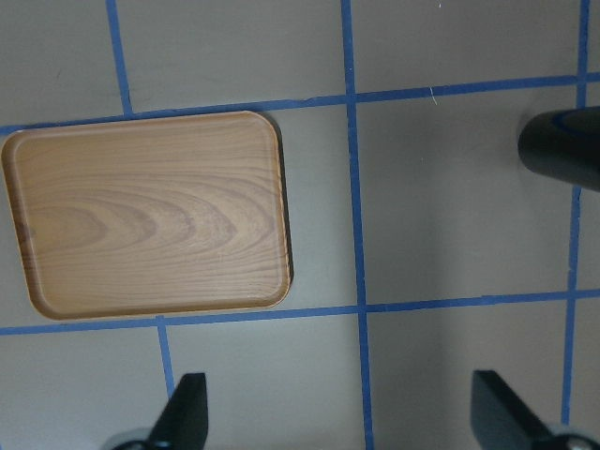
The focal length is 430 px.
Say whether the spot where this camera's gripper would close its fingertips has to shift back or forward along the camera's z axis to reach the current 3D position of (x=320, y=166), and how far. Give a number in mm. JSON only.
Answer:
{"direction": "forward", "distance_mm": 316}

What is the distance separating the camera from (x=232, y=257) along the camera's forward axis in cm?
50.0

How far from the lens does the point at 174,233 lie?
1.626 feet

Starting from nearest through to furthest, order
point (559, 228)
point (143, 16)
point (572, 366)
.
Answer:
point (143, 16), point (559, 228), point (572, 366)

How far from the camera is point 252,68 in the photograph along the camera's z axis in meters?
0.458

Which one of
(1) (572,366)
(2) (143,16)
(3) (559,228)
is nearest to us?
(2) (143,16)

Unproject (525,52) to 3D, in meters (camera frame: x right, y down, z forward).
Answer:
(0.228, -0.177, 0.446)

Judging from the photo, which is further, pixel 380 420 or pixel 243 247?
pixel 380 420

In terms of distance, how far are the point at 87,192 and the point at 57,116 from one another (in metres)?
0.087

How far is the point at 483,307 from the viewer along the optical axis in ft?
1.657

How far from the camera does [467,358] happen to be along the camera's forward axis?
20.42 inches

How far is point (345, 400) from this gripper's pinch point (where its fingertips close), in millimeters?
409

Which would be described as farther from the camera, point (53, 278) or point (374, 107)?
point (53, 278)

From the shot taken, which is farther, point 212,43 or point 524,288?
point 524,288

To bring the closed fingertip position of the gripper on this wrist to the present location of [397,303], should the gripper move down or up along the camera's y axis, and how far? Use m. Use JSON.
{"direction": "down", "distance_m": 0.034}

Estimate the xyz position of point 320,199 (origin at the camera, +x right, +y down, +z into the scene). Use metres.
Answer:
(0.018, -0.028, 0.484)

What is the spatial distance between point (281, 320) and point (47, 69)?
0.378 metres

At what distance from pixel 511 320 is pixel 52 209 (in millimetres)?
546

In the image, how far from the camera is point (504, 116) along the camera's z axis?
0.460 meters

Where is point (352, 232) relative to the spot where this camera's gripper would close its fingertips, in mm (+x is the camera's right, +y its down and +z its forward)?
(42, -48, 331)

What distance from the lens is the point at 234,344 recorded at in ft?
1.717

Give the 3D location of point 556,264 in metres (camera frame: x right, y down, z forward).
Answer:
(0.287, 0.046, 0.492)

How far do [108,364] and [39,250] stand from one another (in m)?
0.159

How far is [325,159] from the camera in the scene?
0.475 meters

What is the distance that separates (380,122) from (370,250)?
5.62 inches

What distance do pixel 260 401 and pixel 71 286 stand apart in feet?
0.874

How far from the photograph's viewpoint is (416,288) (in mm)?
502
